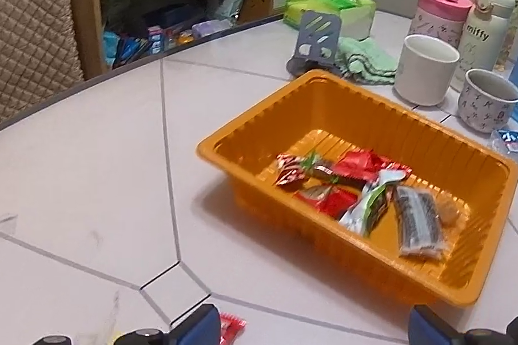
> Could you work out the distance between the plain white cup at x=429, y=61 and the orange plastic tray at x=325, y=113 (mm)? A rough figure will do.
About 170 mm.
